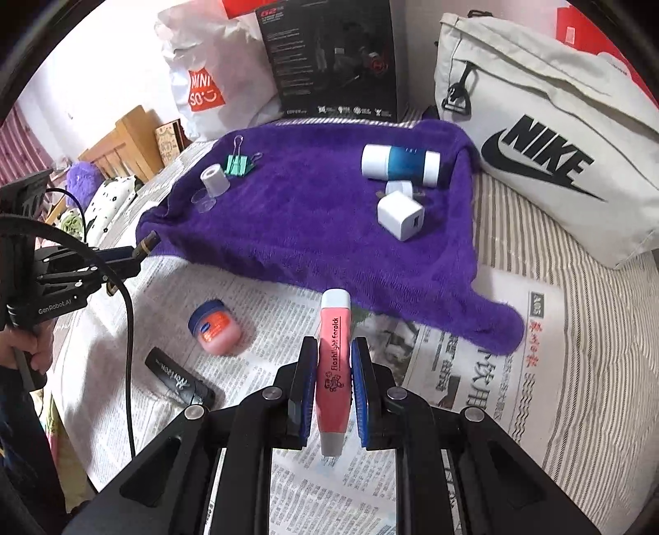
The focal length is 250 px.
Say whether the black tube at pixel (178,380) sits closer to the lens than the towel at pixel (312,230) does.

Yes.

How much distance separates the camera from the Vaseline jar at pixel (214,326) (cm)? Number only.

16.6

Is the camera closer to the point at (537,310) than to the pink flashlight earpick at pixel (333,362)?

No.

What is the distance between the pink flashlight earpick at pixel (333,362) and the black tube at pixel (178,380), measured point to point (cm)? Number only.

12.8

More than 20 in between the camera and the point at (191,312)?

No.

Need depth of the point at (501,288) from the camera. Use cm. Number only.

16.2

